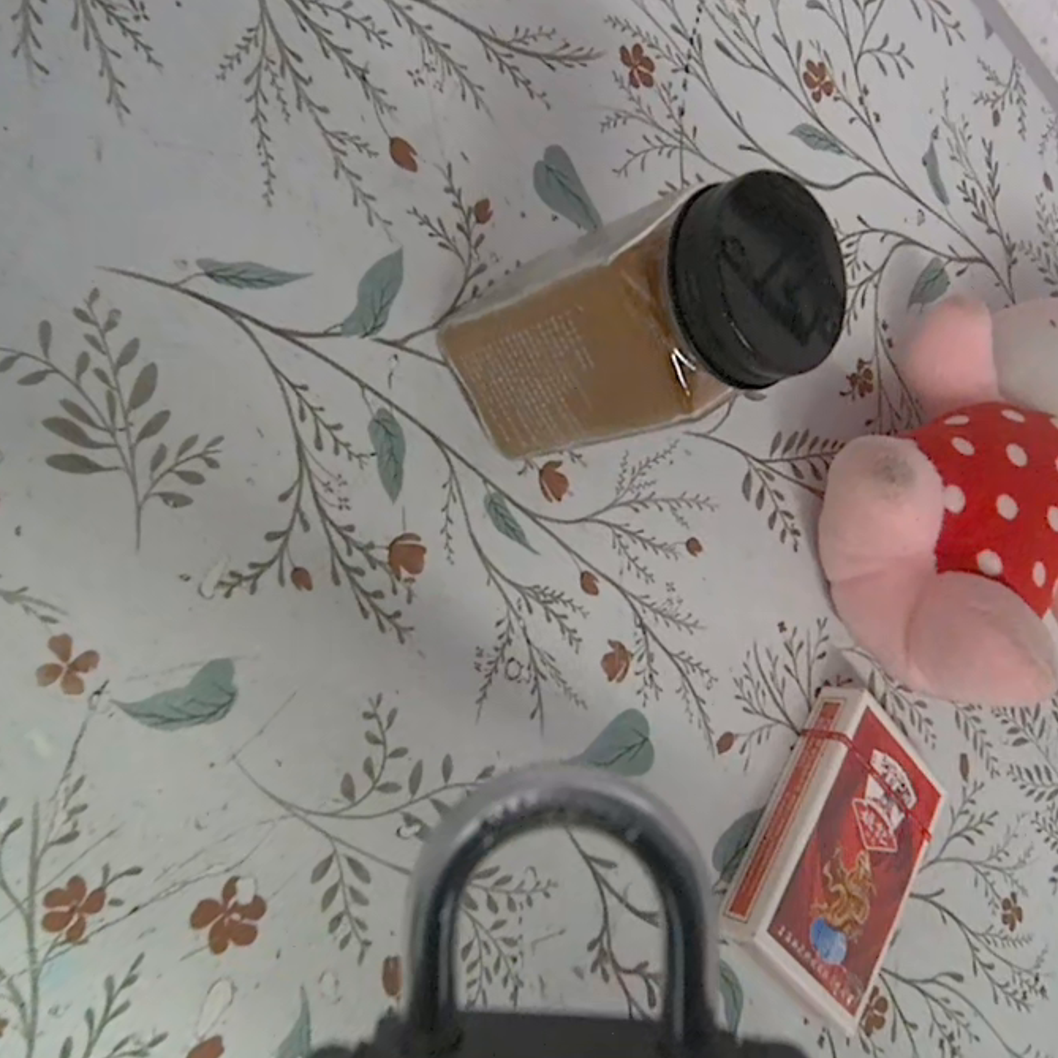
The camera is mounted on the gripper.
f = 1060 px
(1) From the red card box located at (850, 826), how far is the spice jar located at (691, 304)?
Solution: 205 millimetres
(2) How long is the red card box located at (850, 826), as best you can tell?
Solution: 90 millimetres
